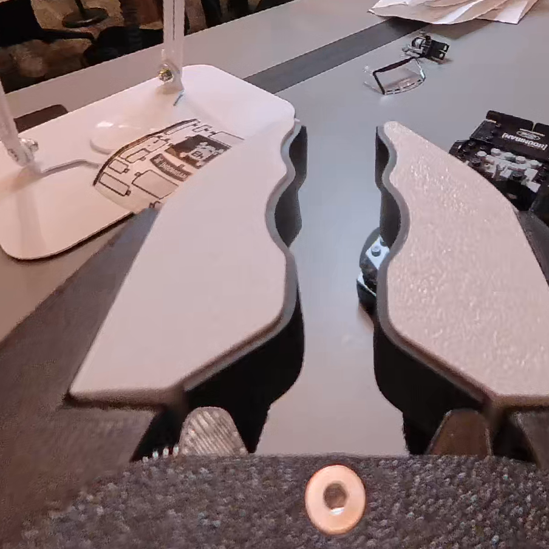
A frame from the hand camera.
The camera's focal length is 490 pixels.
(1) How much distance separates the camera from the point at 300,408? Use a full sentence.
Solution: Along the camera's viewing axis, the point at 300,408 is 23.1 cm out.
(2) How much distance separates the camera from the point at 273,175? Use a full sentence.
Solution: Along the camera's viewing axis, the point at 273,175 is 10.1 cm out.
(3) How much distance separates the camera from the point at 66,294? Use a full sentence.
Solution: Along the camera's viewing axis, the point at 66,294 is 8.3 cm out.
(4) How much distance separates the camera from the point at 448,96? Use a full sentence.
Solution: Along the camera's viewing axis, the point at 448,96 is 37.5 cm out.
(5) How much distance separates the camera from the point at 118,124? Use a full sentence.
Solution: Along the camera's viewing axis, the point at 118,124 is 39.9 cm out.
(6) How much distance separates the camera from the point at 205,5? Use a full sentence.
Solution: Along the camera's viewing axis, the point at 205,5 is 188.7 cm out.
